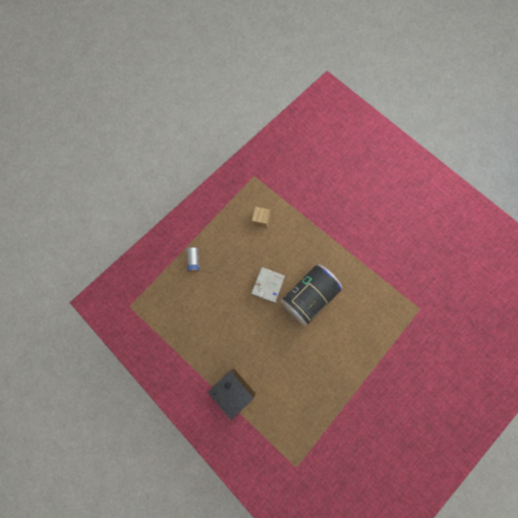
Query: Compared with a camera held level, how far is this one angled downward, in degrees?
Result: Approximately 76°
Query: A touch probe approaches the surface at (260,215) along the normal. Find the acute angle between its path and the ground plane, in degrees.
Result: Approximately 90°
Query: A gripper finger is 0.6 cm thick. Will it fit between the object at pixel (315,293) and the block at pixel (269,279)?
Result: Yes
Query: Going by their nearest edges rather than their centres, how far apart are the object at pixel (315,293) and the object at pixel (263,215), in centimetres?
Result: Approximately 13.9 cm
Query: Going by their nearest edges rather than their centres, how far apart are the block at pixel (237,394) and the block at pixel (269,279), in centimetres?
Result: Approximately 15.6 cm
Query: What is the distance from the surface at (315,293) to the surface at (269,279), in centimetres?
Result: Approximately 10.8 cm
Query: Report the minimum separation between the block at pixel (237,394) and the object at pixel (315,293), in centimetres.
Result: Approximately 16.3 cm
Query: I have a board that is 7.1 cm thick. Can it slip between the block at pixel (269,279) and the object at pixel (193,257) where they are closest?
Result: Yes
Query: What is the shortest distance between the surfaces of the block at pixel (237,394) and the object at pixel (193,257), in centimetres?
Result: Approximately 21.9 cm
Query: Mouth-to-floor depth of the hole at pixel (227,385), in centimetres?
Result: Approximately 1.7 cm
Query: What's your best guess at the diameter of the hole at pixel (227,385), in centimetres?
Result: Approximately 1.3 cm
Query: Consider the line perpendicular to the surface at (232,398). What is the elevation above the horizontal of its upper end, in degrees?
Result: Approximately 90°
